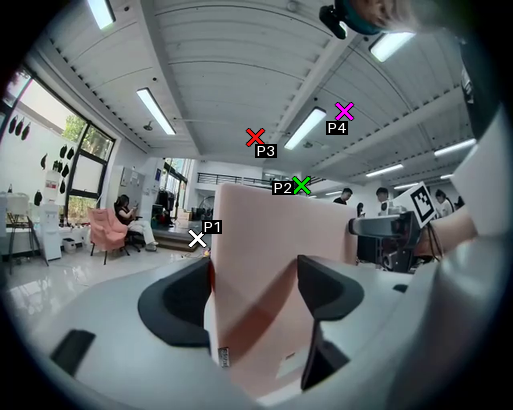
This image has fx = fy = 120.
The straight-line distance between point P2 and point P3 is 6.5ft.
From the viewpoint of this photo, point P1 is 10.2ft away.
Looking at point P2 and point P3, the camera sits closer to point P3.
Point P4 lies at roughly 5.0ft from the camera.
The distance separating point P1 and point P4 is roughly 14.4ft.
